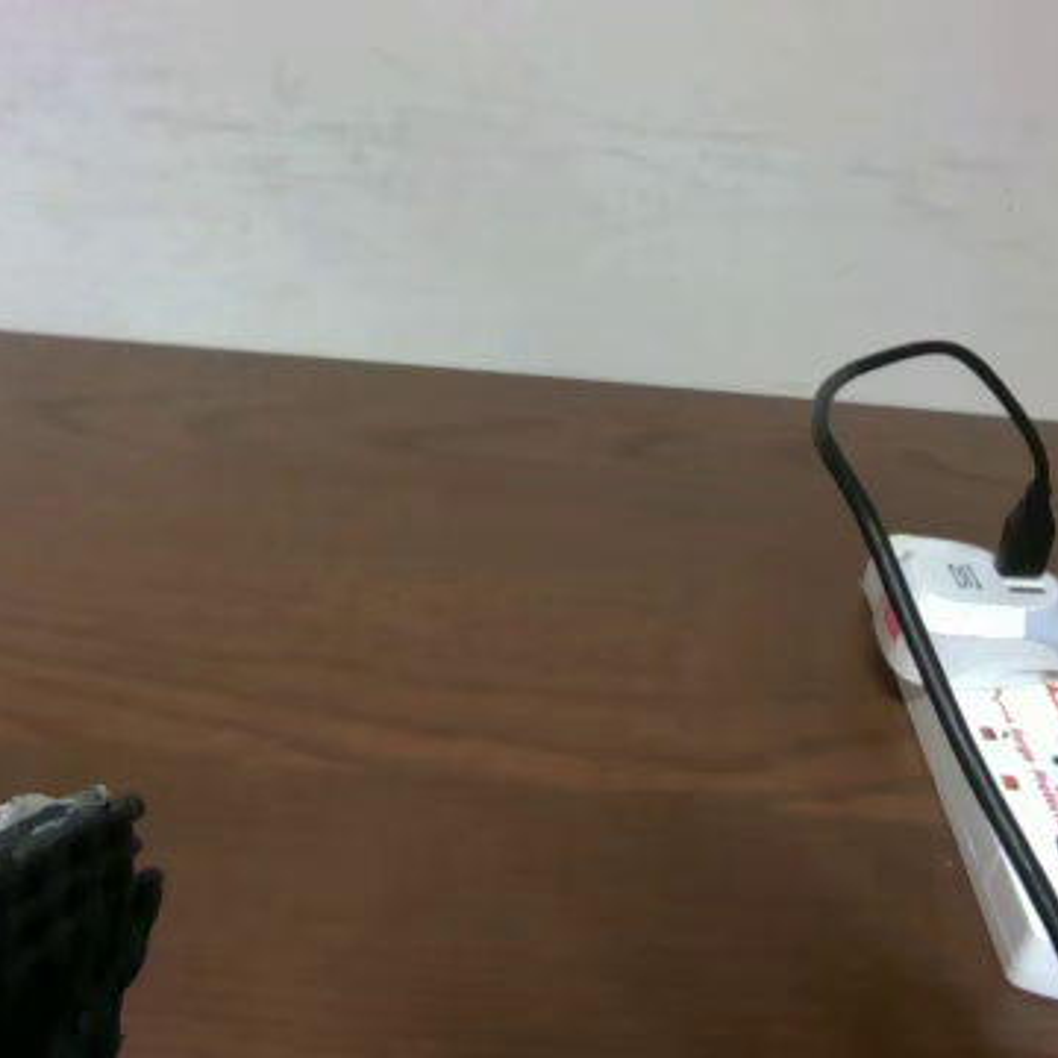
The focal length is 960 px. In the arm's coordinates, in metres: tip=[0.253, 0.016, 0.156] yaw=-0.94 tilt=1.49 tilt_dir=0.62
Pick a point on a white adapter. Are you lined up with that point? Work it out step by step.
White adapter: pixel (997, 598)
Spot straight below the gripper: below the image
Offset right in the image: about 0.162 m
Offset up in the image: about 0.239 m
Image right, in the arm's axes = (cos(yaw), sin(yaw)) = (cos(-0.94), sin(-0.94)) = (0.590, -0.808)
Image up, in the arm's axes = (-sin(yaw), cos(yaw)) = (0.808, 0.590)
Move = offset right * image right + offset up * image up = 0.162 * (0.590, -0.808) + 0.239 * (0.808, 0.590) = (0.289, 0.010) m
Goal = tip + move = (0.253, 0.016) + (0.289, 0.010) = (0.542, 0.026) m
Distance to move = sqrt(0.289^2 + 0.010^2) = 0.289 m
Lined up (within 0.02 m)? 0.289 >= 0.02, so no
